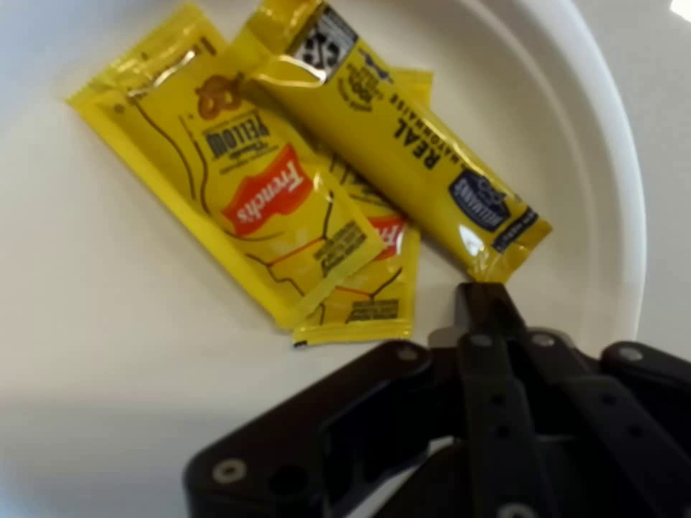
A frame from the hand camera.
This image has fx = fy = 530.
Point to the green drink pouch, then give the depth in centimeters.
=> No green drink pouch in view, so I can't say.
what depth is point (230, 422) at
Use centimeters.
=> 16.0cm
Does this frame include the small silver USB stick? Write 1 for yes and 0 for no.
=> 0
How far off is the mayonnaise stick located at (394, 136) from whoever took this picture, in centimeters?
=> 13.9cm
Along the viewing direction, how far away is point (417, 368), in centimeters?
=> 11.5cm
